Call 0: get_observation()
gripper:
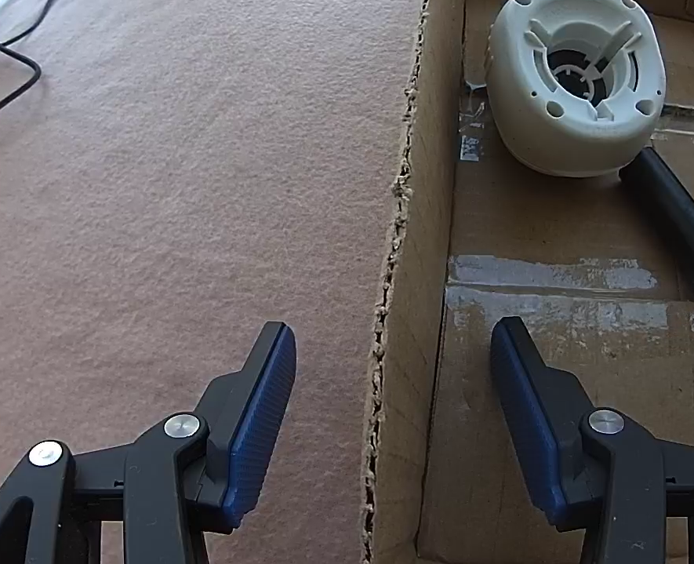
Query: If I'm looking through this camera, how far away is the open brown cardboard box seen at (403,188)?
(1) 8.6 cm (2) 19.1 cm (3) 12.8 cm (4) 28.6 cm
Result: 1
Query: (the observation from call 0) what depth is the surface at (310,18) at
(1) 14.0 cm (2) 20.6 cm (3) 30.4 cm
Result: 2
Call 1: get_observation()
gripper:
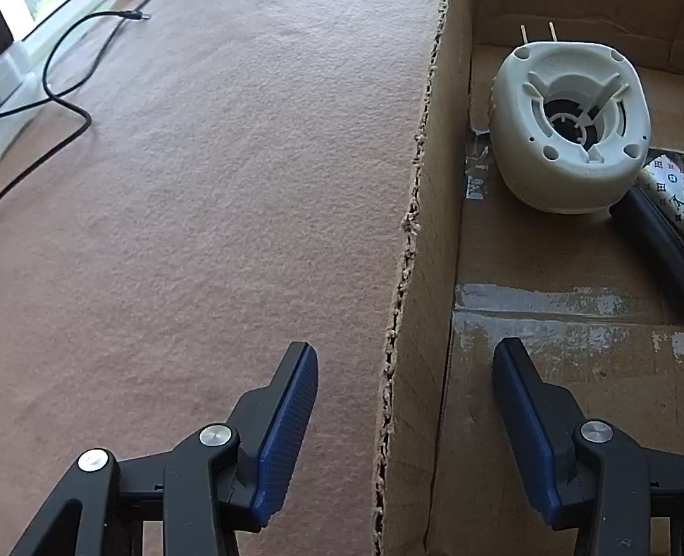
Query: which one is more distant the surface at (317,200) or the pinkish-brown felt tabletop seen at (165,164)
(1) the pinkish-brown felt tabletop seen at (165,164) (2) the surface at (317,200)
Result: 1
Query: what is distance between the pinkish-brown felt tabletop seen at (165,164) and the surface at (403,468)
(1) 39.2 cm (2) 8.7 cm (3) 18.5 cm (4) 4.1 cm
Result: 3
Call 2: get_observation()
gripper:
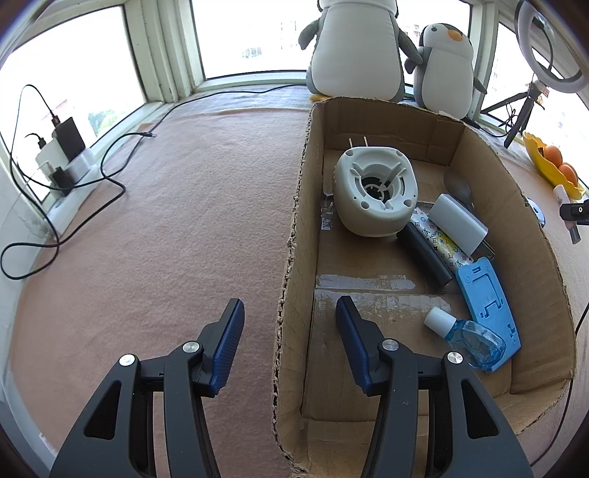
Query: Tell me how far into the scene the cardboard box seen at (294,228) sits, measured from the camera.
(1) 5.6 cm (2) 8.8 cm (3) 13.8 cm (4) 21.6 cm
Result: 2
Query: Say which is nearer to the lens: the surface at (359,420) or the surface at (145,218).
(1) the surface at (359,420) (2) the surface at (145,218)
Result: 1
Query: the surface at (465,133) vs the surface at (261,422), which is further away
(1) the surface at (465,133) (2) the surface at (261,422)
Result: 1
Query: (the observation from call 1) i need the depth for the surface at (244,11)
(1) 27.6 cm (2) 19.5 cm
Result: 1
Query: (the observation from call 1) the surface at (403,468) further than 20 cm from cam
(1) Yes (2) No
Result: 2
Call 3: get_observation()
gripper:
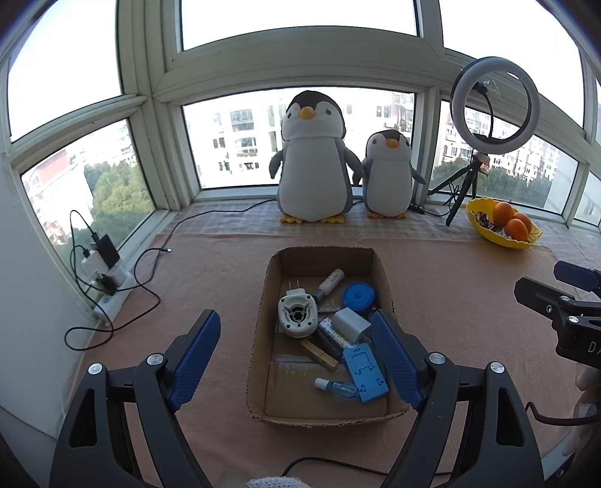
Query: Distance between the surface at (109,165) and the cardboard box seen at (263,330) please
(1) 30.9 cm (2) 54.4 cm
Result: 2
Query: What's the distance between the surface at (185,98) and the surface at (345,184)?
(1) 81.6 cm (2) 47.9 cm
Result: 2
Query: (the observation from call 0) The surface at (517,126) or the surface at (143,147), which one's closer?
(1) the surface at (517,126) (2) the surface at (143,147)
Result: 1
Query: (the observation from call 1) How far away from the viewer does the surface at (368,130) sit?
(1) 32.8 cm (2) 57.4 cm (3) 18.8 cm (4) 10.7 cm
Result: 3
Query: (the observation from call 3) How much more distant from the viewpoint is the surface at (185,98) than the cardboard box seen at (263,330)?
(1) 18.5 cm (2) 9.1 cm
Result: 1
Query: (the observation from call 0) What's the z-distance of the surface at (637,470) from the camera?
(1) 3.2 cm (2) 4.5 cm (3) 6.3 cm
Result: 3
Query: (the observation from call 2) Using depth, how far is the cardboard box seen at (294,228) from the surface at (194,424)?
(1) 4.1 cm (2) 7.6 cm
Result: 2
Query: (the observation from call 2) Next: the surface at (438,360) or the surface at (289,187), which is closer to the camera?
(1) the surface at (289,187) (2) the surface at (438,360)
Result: 2
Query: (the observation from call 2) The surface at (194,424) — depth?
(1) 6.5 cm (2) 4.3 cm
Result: 2
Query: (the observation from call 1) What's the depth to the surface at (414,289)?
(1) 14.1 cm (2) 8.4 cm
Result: 2
